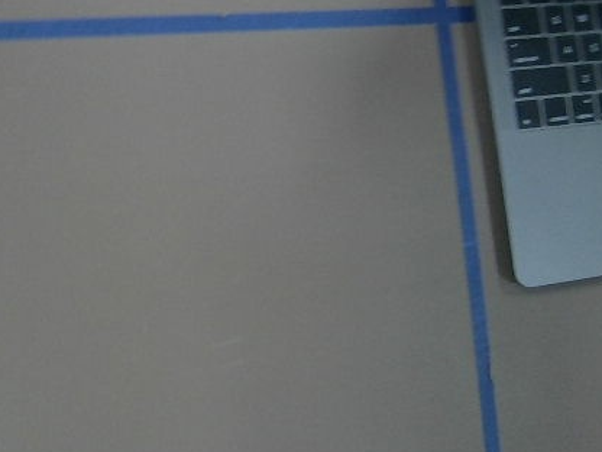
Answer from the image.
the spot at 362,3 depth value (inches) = 15
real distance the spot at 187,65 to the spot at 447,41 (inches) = 6
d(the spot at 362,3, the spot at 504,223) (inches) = 6
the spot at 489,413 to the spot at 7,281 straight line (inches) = 11
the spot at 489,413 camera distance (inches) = 16
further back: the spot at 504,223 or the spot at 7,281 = spot at 504,223
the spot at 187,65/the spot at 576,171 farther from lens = spot at 576,171
